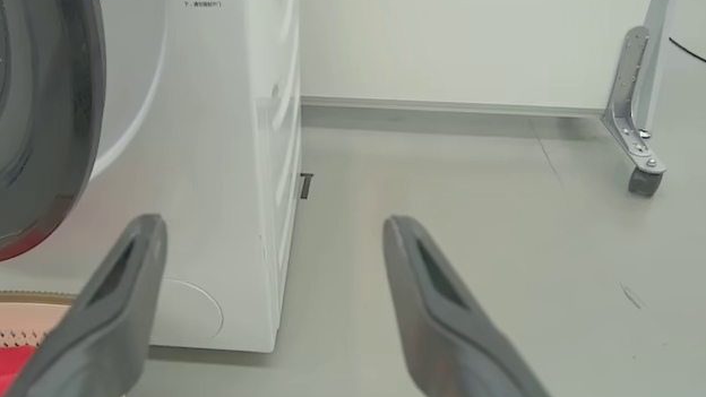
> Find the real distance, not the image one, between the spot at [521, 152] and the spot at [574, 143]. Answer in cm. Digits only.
11.2
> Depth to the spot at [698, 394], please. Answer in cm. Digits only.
65.9
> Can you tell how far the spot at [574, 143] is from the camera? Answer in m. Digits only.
1.111
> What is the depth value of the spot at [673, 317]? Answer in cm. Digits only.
75.2
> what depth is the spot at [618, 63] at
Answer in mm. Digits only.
1004
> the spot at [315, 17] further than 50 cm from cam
yes
